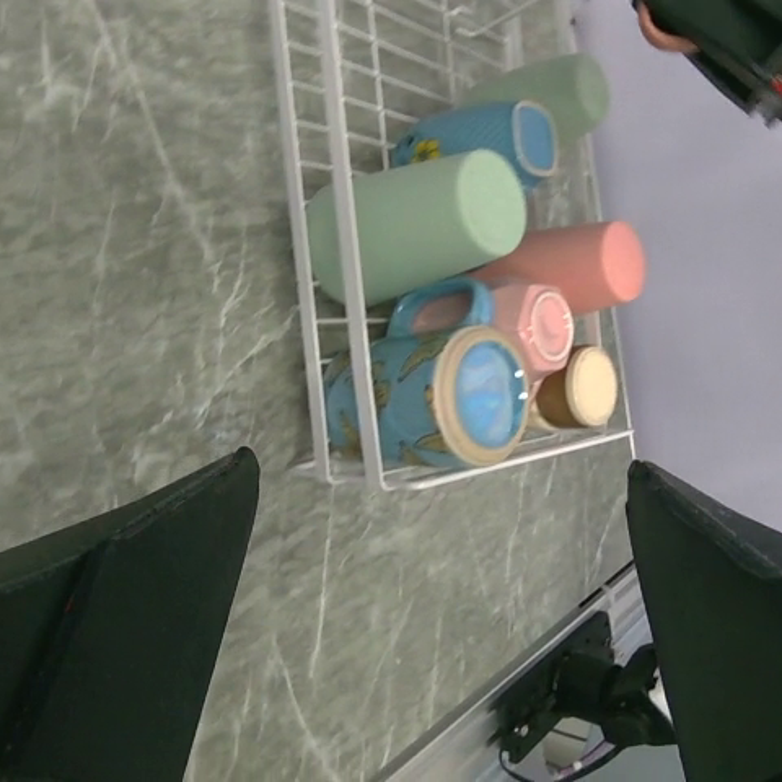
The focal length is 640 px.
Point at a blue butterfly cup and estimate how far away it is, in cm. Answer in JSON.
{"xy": [518, 131], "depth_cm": 42.2}
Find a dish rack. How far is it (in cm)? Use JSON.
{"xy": [365, 65], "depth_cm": 52.3}
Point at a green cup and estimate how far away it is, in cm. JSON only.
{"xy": [439, 219], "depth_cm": 35.2}
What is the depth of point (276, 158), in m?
0.46
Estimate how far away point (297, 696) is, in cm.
45.2
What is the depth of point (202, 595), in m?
0.12
